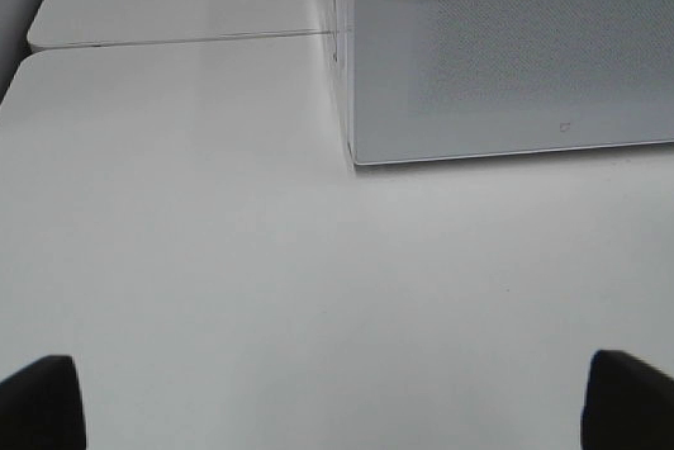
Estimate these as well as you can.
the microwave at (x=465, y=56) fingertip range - 38.7 centimeters
